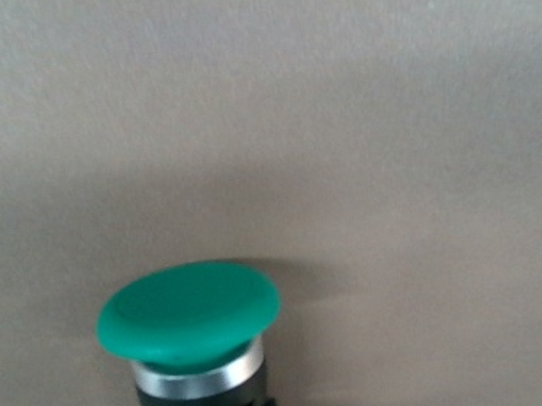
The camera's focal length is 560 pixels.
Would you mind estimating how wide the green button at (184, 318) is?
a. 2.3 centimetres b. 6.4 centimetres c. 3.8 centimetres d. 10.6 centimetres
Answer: c
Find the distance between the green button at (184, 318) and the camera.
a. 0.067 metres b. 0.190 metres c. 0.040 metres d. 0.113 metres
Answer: d
